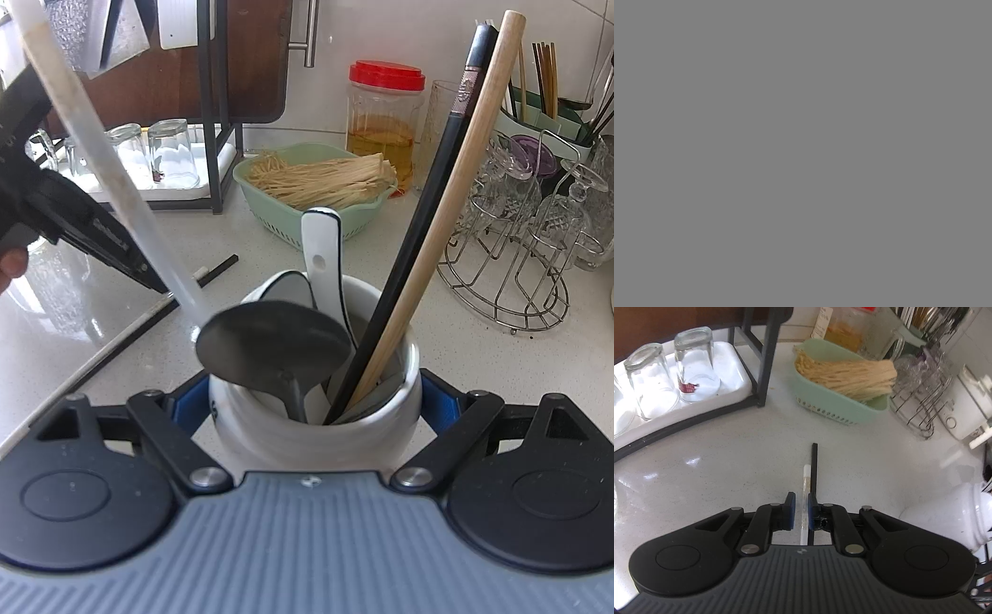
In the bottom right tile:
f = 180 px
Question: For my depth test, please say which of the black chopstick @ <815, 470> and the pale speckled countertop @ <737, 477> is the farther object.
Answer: the black chopstick

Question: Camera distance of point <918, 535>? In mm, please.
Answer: about 61 millimeters

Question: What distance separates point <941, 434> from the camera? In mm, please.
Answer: about 352 millimeters

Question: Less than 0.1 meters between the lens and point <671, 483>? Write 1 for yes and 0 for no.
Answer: 0

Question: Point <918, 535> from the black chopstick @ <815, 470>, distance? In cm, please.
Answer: about 15 centimeters

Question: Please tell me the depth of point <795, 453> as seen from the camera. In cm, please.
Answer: about 20 centimeters

